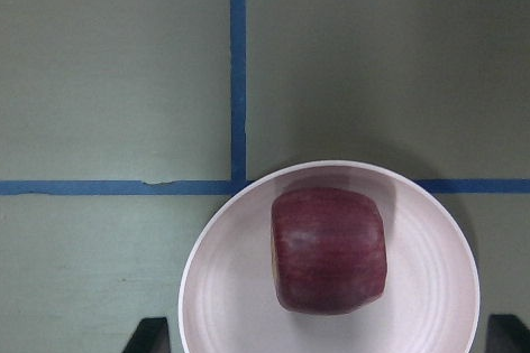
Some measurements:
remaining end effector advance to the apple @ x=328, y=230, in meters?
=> 0.134 m or so.
